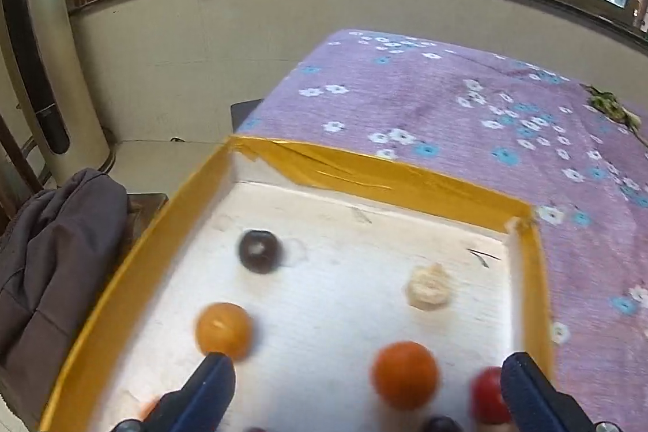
Hey, how wide's the dark round fruit at pixel (257,250)?
Best guess: 0.027 m.
Camera-to-dark round fruit at pixel (257,250) range?
I'd say 0.208 m.
